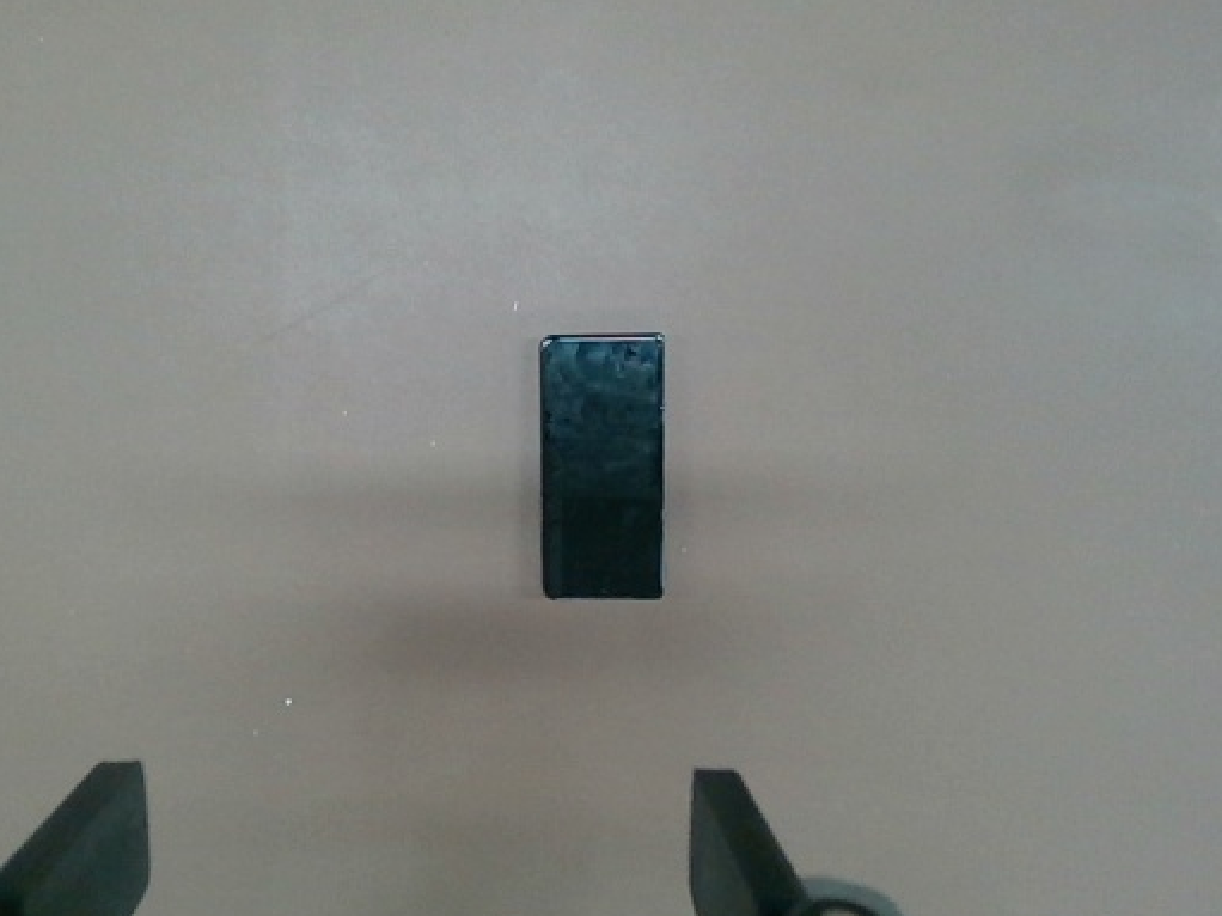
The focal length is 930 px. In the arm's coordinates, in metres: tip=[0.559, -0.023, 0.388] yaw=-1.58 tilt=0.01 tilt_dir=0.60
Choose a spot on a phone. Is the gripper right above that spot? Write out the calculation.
Phone: pixel (603, 379)
Where the gripper would land: (469, 483)
Offset right in the picture ≈ 0.078 m
Offset up in the picture ≈ 0.063 m
Picture right, in the arm's axes = (cos(yaw), sin(yaw)) = (cos(-1.58), sin(-1.58)) = (-0.009, -1.000)
Picture up, in the arm's axes = (-sin(yaw), cos(yaw)) = (1.000, -0.009)
Move = offset right × picture right + offset up × picture up = 0.078 × (-0.009, -1.000) + 0.063 × (1.000, -0.009) = (0.062, -0.079) m
Goal = tip + move = (0.559, -0.023) + (0.062, -0.079) = (0.621, -0.102) m
Distance to move = √(0.062² + (-0.079)²) = 0.100 m
Lined up (within 0.02 m)? 0.100 ≥ 0.02, so no
